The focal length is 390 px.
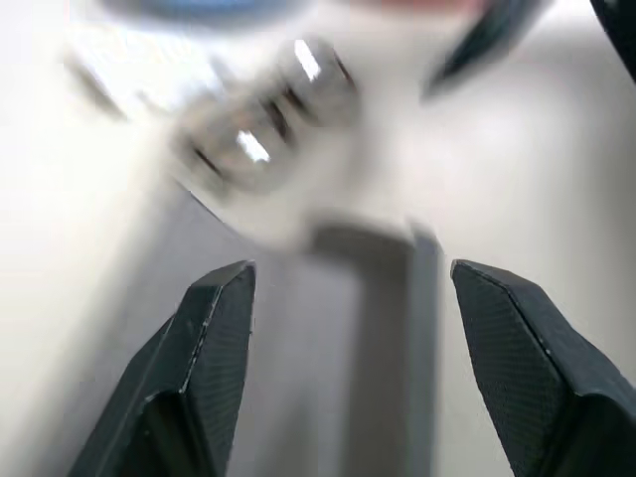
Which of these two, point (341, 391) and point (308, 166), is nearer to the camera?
point (341, 391)

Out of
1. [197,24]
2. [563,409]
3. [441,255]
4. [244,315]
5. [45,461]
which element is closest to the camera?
[563,409]

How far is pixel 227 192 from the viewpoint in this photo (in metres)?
0.201

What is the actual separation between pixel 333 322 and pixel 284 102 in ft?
0.484

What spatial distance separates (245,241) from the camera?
18.3cm

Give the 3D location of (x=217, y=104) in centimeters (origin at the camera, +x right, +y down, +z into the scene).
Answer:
(-6.2, -8.4, 24.2)

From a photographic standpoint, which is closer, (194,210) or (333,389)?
(333,389)

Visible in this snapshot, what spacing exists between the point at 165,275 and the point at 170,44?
0.630 ft

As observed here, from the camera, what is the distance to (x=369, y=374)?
0.145 metres

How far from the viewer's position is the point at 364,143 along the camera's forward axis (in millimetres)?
224

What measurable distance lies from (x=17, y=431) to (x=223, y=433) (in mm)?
112

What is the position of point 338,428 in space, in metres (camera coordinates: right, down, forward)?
(0.007, 0.064, 0.133)

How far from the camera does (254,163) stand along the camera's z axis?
0.213 m

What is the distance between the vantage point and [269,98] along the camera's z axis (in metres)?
0.245

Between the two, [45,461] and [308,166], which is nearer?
[45,461]

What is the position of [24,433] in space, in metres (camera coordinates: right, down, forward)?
(-0.101, 0.067, 0.135)

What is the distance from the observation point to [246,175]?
208 mm

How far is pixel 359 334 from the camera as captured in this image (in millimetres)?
154

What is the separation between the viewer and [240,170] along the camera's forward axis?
0.689ft

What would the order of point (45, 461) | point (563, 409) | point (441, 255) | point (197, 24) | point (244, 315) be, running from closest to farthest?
point (563, 409) → point (244, 315) → point (45, 461) → point (441, 255) → point (197, 24)

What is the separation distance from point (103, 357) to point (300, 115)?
16.4cm

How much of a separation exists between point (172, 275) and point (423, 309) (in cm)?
10.7

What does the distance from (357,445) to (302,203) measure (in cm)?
11.2
